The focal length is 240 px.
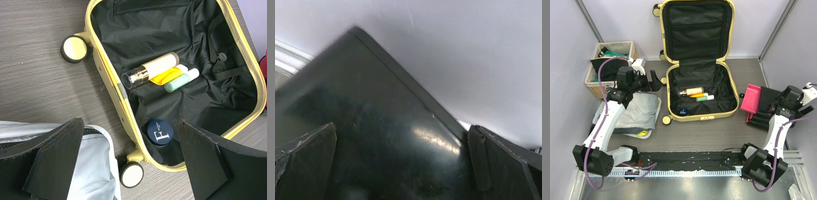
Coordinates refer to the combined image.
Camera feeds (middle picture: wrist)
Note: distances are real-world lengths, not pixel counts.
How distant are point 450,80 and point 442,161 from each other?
12.0 cm

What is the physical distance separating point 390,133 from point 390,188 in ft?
0.11

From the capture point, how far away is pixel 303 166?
102 mm

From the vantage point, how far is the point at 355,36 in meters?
0.17

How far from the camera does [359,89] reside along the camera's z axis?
158 millimetres

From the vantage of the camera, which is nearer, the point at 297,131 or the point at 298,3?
the point at 297,131

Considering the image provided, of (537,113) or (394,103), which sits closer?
(394,103)

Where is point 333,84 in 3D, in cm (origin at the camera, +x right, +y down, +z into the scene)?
(-5.0, -1.0, 15.7)

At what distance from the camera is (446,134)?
152 mm

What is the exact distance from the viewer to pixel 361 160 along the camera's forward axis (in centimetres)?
14.8

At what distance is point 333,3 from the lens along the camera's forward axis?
0.684ft

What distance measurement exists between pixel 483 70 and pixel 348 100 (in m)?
0.12

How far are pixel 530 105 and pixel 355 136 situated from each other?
166 mm

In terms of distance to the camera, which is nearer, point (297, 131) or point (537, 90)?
point (297, 131)

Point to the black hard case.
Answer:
[393,164]

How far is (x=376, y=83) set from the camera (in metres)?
0.16

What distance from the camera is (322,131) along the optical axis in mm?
128

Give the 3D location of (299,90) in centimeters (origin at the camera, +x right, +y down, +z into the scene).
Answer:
(-7.3, -0.6, 15.6)
